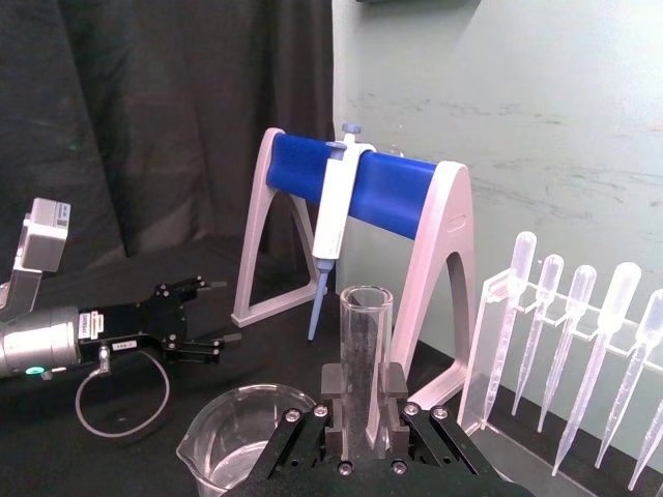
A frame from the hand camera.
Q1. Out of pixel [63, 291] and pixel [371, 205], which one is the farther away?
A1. Pixel [63, 291].

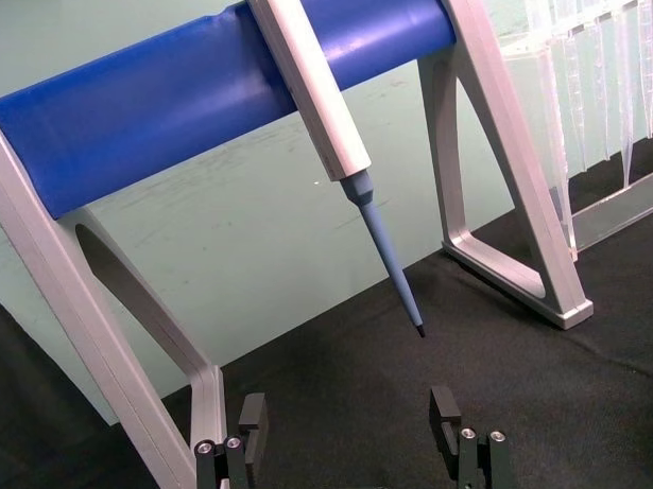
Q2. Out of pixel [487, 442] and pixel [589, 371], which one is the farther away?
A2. Pixel [589, 371].

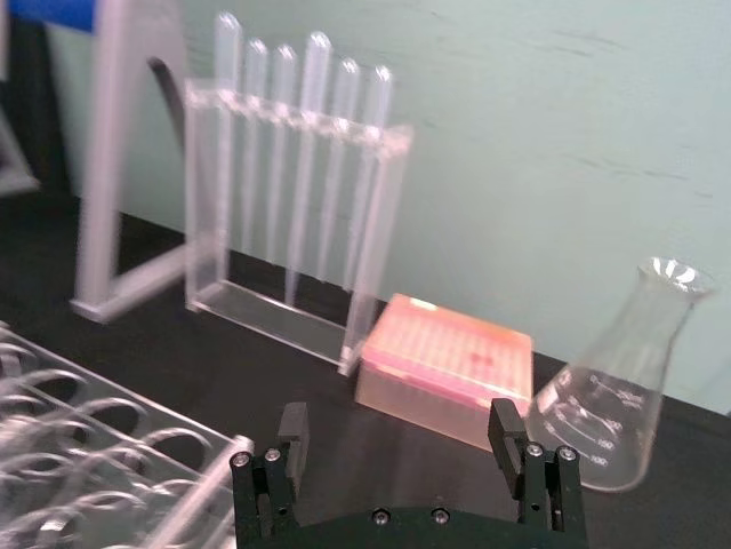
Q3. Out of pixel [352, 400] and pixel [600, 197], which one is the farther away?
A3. Pixel [600, 197].

